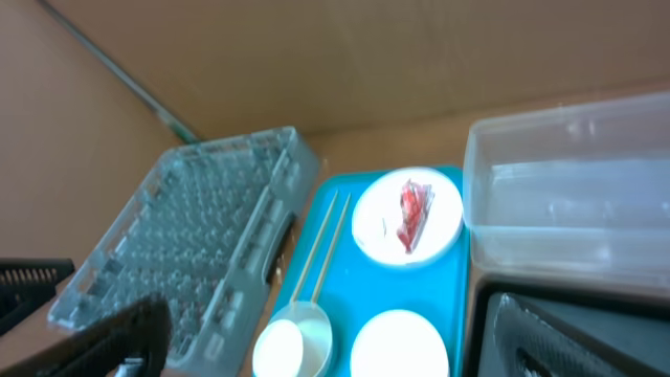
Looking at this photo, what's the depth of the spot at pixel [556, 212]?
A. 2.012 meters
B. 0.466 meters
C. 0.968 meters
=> B.
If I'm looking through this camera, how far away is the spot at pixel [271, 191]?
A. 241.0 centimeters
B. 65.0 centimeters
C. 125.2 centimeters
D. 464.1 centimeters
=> B.
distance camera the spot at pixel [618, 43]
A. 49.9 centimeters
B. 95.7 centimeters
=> A.
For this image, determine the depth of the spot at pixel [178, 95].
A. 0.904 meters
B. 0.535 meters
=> A.
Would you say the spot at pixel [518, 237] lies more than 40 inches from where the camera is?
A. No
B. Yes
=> A.
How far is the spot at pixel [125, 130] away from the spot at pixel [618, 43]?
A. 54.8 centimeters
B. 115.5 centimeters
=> B.
